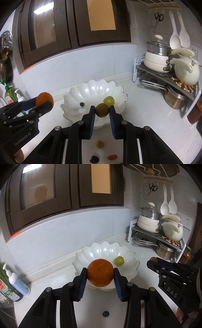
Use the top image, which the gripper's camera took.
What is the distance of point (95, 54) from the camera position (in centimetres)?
38.1

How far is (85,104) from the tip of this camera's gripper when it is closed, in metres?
0.26

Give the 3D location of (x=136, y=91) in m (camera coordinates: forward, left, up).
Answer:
(0.424, -0.200, -0.026)

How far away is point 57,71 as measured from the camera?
35.7cm

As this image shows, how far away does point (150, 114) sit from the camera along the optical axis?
0.907ft

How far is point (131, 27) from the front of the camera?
388mm

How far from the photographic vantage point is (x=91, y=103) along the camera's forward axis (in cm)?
37.9

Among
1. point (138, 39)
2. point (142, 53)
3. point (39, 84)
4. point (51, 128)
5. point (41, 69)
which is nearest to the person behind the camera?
point (51, 128)

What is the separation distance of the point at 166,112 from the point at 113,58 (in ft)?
1.33

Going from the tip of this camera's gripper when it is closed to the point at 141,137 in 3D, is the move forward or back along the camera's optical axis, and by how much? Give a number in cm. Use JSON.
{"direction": "back", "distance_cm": 7.3}

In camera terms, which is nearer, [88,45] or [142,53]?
[88,45]

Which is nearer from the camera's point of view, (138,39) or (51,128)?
(51,128)

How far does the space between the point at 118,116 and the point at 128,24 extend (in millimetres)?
572

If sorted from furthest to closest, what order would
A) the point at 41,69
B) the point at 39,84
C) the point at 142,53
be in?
the point at 142,53 > the point at 39,84 > the point at 41,69

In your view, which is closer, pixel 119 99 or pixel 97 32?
pixel 119 99

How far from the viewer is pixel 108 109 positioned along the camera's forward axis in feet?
0.38

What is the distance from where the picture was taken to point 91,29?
36.2 cm

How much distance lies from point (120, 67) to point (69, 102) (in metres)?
0.36

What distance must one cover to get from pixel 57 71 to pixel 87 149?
381 millimetres

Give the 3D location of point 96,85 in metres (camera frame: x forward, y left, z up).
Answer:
(0.428, 0.031, 0.006)

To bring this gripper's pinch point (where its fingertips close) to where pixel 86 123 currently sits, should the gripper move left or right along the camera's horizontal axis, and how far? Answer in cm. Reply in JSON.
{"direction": "left", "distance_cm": 1.7}

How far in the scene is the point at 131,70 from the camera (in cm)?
50.8

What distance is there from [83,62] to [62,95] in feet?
0.74

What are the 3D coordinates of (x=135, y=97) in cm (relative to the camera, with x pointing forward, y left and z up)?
(38.5, -17.6, -5.5)

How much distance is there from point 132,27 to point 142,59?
0.790ft

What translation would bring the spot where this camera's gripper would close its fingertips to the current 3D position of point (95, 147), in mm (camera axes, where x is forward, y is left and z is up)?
(73, 22, -167)

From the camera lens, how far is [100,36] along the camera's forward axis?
393 mm
